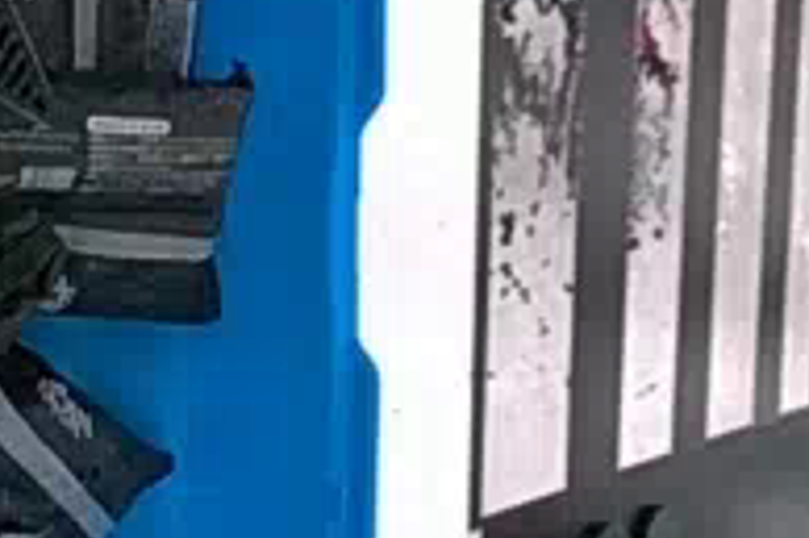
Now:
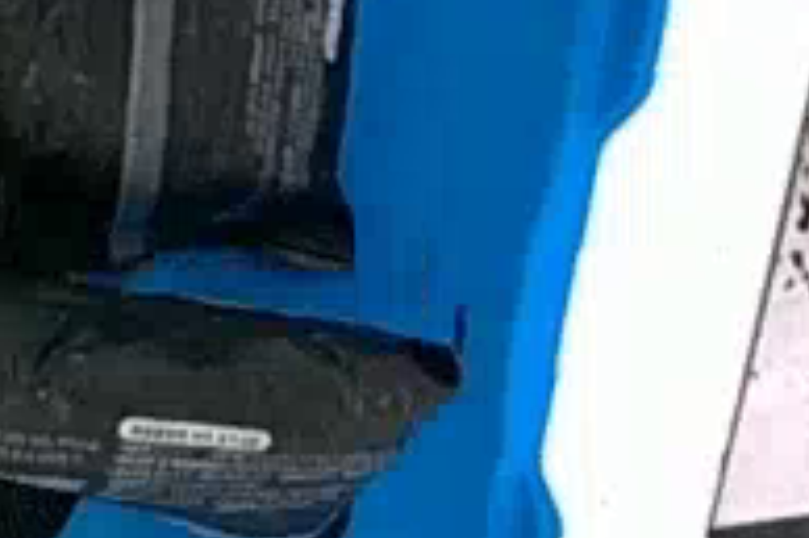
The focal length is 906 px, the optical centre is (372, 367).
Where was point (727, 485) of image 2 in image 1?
[485, 477]
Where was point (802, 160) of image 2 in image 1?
[493, 185]
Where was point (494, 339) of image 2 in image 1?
[317, 252]
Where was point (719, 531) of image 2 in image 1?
[487, 519]
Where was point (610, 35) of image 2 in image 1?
[356, 56]
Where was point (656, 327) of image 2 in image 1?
[409, 273]
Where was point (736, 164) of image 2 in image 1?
[441, 154]
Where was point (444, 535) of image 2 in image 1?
[305, 390]
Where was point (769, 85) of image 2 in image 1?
[452, 97]
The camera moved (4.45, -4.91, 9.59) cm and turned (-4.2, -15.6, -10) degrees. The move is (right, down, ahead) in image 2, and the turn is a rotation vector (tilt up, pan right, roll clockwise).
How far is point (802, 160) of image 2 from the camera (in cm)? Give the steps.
Match in image 1: (493, 185)
Lens distortion: small
Corrected for the turn = (493, 185) rotated by (4.2, 15.6, 10) degrees = (804, 146)
Shift in y = 146 − 160 = -14 px
Pixels from centre = 146 − 367 = -221 px
Depth = (focal length × move down − pixels from centre × move ahead) / shift = (906 × (-4.91) − (-221) × 9.59) / (-14) = (-4448.46 − (-2119.39)) / (-14) = -2329.07 / (-14) = 166.4 cm
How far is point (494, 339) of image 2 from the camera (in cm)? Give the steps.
Match in image 1: (317, 252)
Lens distortion: small
Corrected for the turn = (317, 252) rotated by (4.2, 15.6, 10) degrees = (594, 194)
Shift in y = 194 − 339 = -145 px
Pixels from centre = 194 − 367 = -173 px
Depth = (focal length × move down − pixels from centre × move ahead) / shift = (906 × (-4.91) − (-173) × 9.59) / (-145) = (-4448.46 − (-1659.07)) / (-145) = -2789.39 / (-145) = 19.2 cm
